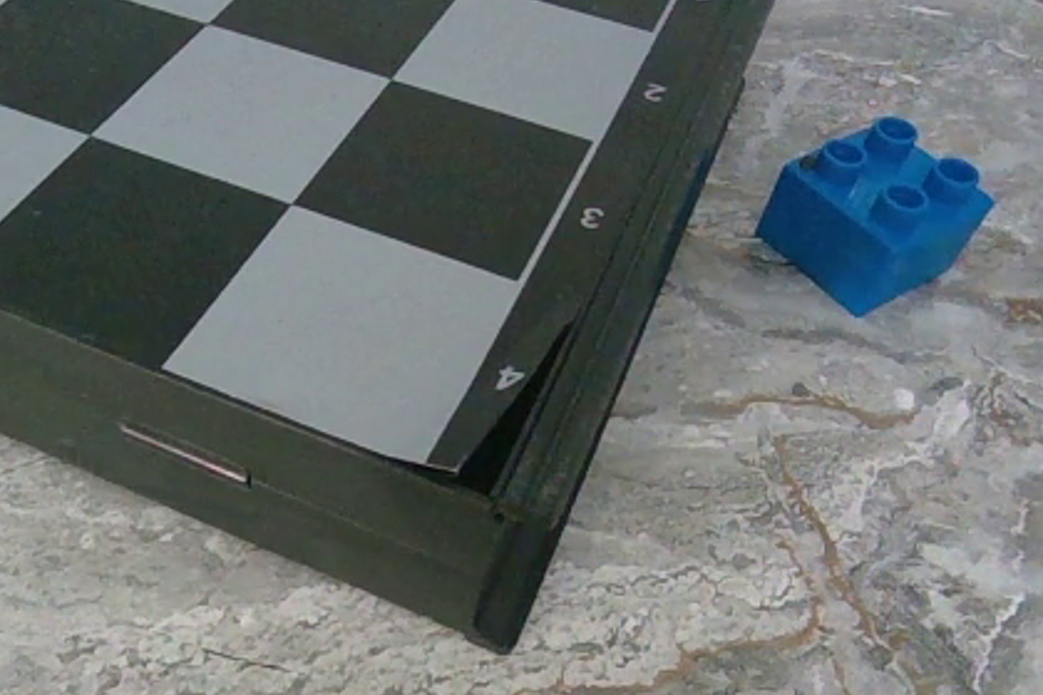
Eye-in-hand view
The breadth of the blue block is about 4.0 cm.
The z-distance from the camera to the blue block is 19.9 cm.
